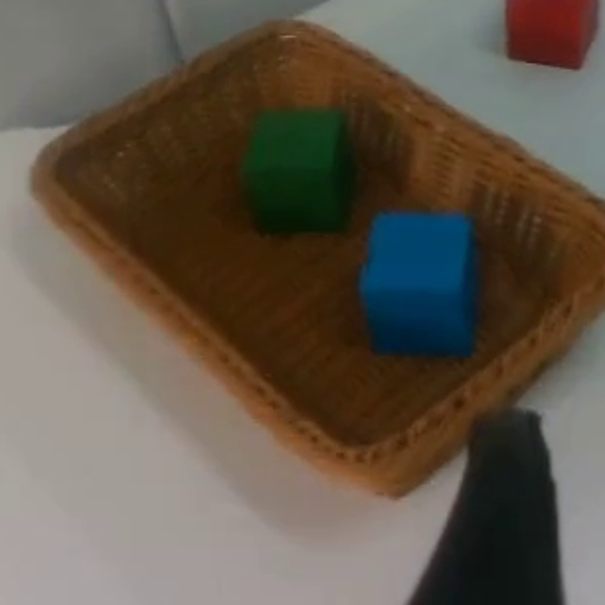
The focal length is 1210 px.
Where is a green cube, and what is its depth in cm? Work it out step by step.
Pixel: (301, 167)
Opposite edges: (298, 109), (298, 232)
Size in pixels = 232 − 109 = 123 px
Actual size ≈ 6.7 cm
Distance from the camera = focal length × actual size / size in pixels = 1210 × 6.7 / 123 = 65.9 cm
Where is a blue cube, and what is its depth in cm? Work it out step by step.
Pixel: (420, 279)
Opposite edges: (416, 355), (421, 215)
Size in pixels = √((421 − 416)² + (355 − 215)²) = 140 px
Actual size ≈ 6.9 cm
Distance from the camera = focal length × actual size / size in pixels = 1210 × 6.9 / 140 = 59.6 cm
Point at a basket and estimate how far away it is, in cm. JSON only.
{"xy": [143, 184], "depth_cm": 69.3}
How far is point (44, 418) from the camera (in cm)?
60.7
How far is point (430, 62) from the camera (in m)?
0.788
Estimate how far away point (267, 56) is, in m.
0.722
